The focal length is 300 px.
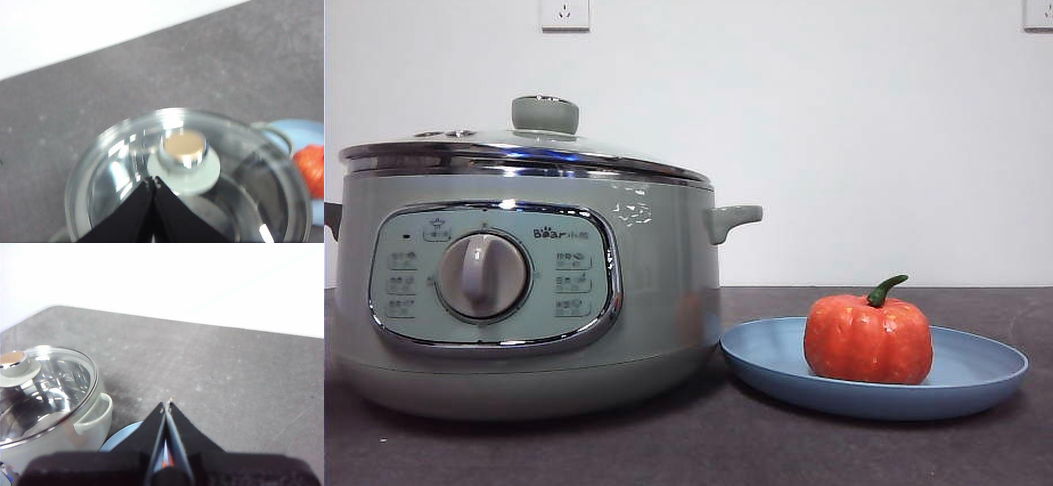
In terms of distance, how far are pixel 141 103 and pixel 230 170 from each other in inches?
11.79

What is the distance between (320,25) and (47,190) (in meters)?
0.813

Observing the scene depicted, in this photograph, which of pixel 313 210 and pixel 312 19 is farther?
pixel 312 19

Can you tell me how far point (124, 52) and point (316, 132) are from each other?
497 mm

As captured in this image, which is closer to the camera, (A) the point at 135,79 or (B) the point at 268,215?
(B) the point at 268,215

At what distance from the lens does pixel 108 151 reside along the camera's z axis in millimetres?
354

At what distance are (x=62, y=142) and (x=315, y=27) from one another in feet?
2.396

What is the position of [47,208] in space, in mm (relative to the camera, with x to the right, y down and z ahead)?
(-175, 134, 448)

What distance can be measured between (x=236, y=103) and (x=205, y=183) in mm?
384

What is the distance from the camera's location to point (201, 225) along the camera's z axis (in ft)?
0.289

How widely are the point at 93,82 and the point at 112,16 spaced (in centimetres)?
19.9

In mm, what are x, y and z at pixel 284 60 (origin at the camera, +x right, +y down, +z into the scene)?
(292, -145, 721)

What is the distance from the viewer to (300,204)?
29.3cm

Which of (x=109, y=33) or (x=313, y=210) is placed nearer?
(x=313, y=210)

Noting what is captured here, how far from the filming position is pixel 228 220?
37.0 cm

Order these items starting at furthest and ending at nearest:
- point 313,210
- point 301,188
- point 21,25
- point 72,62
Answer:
point 72,62 > point 21,25 > point 313,210 > point 301,188

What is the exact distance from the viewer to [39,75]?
72.3 cm

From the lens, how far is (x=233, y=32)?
832mm

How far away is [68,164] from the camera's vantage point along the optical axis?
1.673 ft

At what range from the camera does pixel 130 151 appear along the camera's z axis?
14.72 inches

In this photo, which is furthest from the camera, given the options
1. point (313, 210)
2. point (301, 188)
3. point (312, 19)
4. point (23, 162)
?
point (312, 19)

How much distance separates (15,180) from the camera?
1.608ft

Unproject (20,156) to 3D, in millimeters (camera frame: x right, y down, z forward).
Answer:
(-255, 63, 529)
